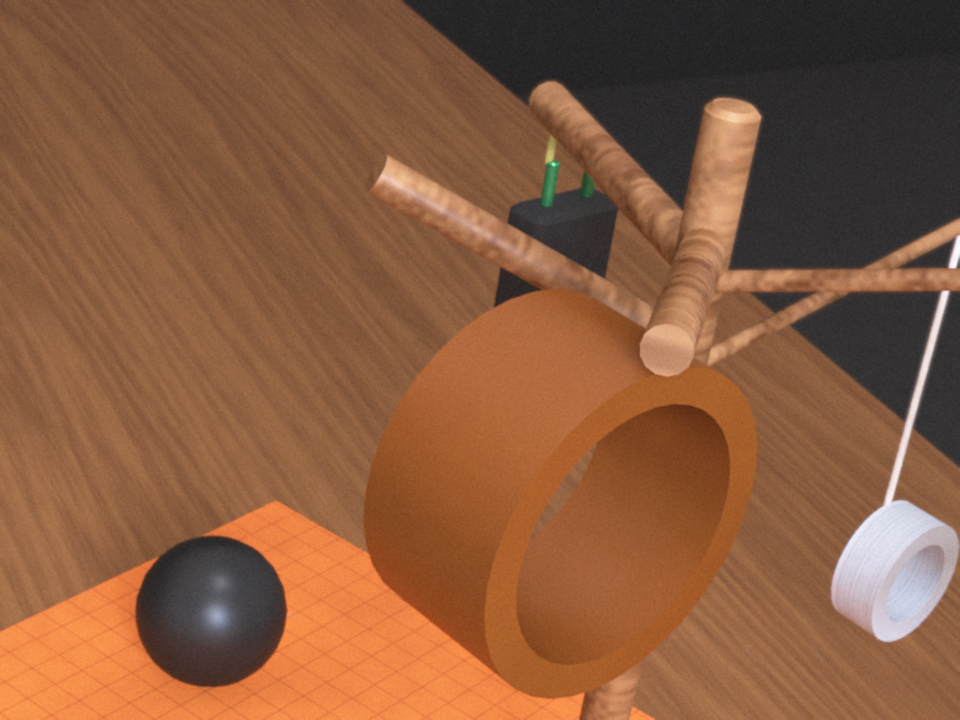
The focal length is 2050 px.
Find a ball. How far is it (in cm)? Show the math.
Location: (211, 611)
Edges: (157, 665), (264, 557)
Apparent span = sqrt((264 - 157)**2 + (665 - 557)**2) = 152 px
True span ~ 5.5 cm
Depth = focal length * true span / apparent span = 2050 * 5.5 / 152 = 74.2 cm
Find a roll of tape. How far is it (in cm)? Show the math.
Location: (506, 464)
Edges: (443, 631), (651, 371)
Apparent span = sqrt((651 - 443)**2 + (631 - 371)**2) = 333 px
True span ~ 8.7 cm
Depth = focal length * true span / apparent span = 2050 * 8.7 / 333 = 53.6 cm
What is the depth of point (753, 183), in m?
3.293
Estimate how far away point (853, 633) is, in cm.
87.4
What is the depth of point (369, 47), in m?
1.461
